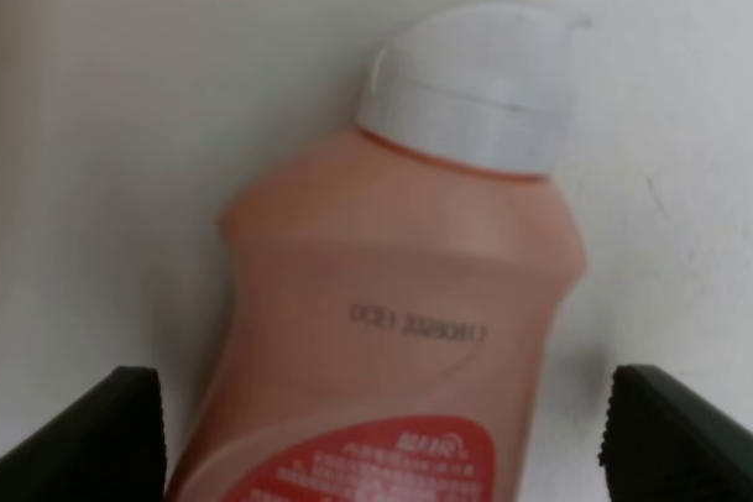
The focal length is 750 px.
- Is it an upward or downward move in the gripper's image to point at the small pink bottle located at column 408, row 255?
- Up.
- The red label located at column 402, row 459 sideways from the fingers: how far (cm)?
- 0.1 cm right.
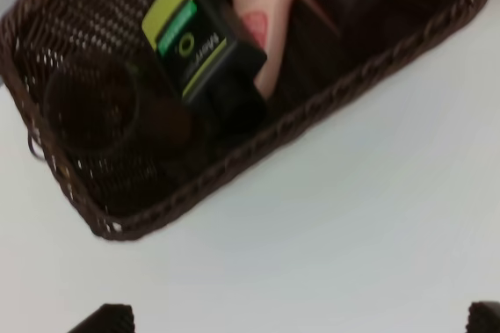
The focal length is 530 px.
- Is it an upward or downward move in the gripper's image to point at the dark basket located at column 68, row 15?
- Up.
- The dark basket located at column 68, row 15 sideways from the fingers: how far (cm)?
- 15.9 cm left.
